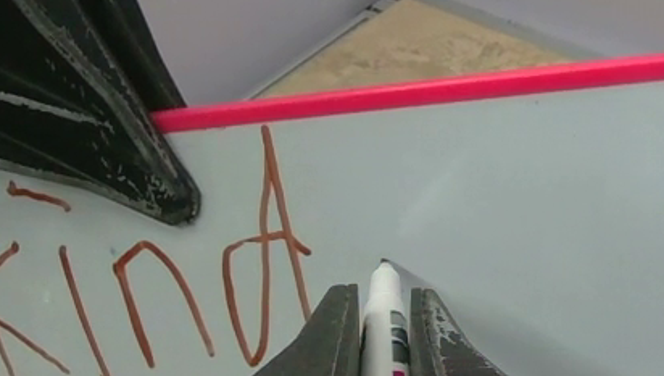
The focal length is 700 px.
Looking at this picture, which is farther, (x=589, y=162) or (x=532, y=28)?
(x=532, y=28)

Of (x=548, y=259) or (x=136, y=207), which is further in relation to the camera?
(x=136, y=207)

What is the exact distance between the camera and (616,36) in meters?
0.602

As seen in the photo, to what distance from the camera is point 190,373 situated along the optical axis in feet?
0.772

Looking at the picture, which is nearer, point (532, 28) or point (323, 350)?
point (323, 350)

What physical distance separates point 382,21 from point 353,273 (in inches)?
23.49

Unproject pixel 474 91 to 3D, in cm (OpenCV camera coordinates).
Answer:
(3.7, -2.5, 17.6)

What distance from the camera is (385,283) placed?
14.6cm

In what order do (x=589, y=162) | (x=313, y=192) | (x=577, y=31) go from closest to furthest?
(x=589, y=162), (x=313, y=192), (x=577, y=31)

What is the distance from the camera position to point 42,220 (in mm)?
230

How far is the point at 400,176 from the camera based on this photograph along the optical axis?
189 mm

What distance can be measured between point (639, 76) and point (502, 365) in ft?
0.292

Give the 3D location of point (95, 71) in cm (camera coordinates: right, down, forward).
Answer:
(-6.0, -3.0, 18.5)

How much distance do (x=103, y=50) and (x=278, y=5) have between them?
61.0cm

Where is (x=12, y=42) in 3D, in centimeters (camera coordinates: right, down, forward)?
(-8.0, -3.6, 18.3)

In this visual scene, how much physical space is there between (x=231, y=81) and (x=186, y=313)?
0.578 meters

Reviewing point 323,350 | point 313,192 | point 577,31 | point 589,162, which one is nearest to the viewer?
point 323,350

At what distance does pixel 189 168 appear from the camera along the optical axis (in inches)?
8.19

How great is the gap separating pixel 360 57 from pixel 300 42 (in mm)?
112

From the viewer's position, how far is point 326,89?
0.713 meters

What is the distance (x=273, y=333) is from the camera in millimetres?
221

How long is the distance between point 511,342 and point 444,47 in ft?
1.764

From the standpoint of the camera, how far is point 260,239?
210 millimetres
